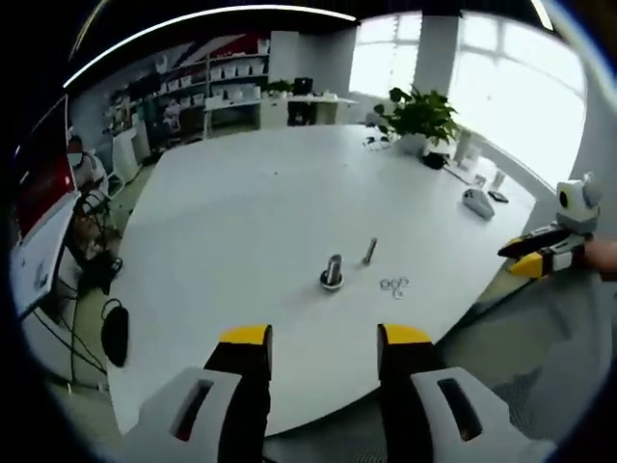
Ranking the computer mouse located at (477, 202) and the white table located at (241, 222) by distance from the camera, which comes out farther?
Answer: The computer mouse
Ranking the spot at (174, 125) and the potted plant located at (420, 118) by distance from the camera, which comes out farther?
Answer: The spot at (174, 125)
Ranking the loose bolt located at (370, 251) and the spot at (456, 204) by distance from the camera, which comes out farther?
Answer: The spot at (456, 204)
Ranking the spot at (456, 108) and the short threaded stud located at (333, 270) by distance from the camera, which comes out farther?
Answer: The spot at (456, 108)
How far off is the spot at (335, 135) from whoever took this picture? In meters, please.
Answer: 0.989 meters
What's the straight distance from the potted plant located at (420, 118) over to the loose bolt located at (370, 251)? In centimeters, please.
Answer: 78.1 centimeters
